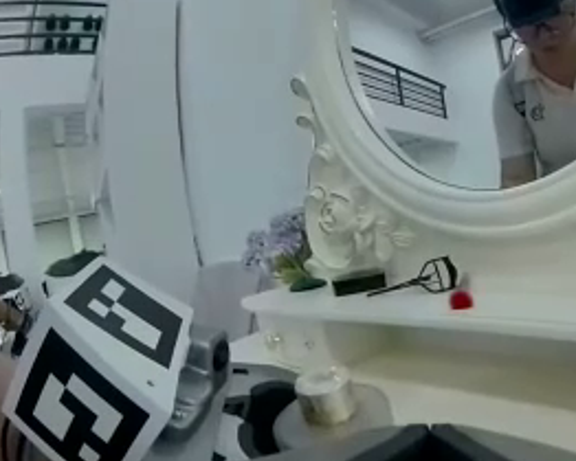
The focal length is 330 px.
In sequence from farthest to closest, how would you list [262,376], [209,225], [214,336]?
[209,225], [262,376], [214,336]

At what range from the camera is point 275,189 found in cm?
68.8

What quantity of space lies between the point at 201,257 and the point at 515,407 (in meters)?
1.087

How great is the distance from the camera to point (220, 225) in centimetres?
97.6

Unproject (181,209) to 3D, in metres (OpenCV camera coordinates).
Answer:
(-0.355, -0.071, 1.179)

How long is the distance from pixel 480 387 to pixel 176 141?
117.7 cm

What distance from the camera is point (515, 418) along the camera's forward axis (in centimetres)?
19.2

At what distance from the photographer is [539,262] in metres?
0.251

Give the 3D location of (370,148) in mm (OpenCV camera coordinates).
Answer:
(101, -108, 422)

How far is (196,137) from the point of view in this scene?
3.522ft

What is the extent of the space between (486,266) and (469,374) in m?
0.117

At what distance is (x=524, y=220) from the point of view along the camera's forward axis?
255 millimetres

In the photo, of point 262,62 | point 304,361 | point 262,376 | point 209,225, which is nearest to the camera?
point 262,376

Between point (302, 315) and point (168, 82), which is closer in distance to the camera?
point (302, 315)

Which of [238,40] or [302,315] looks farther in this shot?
[238,40]

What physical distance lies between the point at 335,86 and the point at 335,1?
0.481 ft

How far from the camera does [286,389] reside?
0.209 meters

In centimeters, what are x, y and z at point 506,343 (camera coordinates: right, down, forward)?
(21.7, 11.7, 27.5)

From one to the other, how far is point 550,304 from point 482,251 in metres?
0.113

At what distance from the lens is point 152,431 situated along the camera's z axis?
12.5 centimetres

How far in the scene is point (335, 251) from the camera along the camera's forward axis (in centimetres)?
50.2

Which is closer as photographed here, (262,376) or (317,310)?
(262,376)

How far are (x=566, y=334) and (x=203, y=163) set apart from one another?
101.9cm
